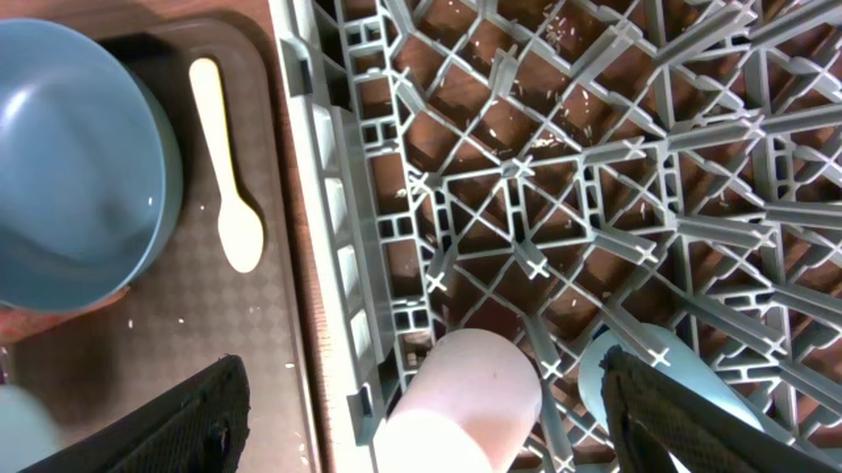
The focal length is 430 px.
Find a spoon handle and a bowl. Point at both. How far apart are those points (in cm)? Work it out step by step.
Spoon handle: pixel (205, 83), depth ≈ 31.5 cm
Bowl: pixel (92, 184), depth ≈ 33.9 cm
Difference across the image ≈ 12.6 cm
Depth difference = 33.9 - 31.5 = 2.4 cm
Distance = sqrt(difference across the image^2 + depth difference^2) = sqrt(12.6^2 + 2.4^2) = 12.8 cm
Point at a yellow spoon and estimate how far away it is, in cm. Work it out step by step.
Position in the image: (241, 227)
Edge pixels: (198, 59), (251, 270)
Size in pixels = sqrt((251 - 198)^2 + (270 - 59)^2) = 218 px
Real size ≈ 16.2 cm
Depth = focal length * real size / size in pixels = 430 * 16.2 / 218 = 32.0 cm
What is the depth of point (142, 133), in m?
0.327
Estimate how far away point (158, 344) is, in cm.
35.1
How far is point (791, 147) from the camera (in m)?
0.257
